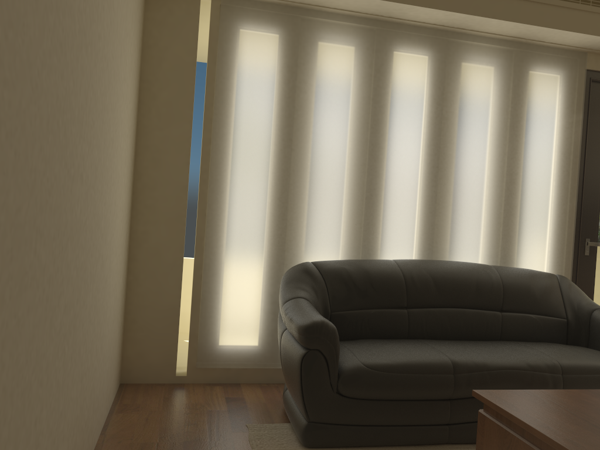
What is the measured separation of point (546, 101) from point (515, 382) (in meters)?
2.27

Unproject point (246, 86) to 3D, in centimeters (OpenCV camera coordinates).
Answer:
(-36, -93, 349)

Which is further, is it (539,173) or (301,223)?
(539,173)

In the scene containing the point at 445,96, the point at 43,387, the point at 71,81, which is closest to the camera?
the point at 43,387

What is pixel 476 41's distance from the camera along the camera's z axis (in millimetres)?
3838

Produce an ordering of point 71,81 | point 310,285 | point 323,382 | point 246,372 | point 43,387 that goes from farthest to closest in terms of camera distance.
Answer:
point 246,372 → point 310,285 → point 323,382 → point 71,81 → point 43,387

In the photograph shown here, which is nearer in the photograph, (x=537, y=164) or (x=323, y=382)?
(x=323, y=382)

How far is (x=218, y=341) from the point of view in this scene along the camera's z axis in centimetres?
348

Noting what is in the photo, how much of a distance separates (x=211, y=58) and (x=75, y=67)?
6.56ft

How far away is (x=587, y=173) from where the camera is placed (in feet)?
13.5

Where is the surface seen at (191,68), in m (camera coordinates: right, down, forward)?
(-0.71, -1.03, 3.43)

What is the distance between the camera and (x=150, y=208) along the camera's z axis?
11.1ft

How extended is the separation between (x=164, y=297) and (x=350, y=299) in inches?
48.0

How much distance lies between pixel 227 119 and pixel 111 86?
50.0 inches

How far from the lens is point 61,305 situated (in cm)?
158

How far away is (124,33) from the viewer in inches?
99.5

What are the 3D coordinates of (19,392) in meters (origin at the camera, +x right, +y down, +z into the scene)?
(-0.65, 0.39, 1.21)

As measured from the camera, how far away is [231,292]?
350 centimetres

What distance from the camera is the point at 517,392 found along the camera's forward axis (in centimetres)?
215

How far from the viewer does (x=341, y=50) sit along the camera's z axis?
143 inches

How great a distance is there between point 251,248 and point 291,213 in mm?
361

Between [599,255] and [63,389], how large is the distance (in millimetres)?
4060

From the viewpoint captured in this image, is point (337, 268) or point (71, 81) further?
point (337, 268)
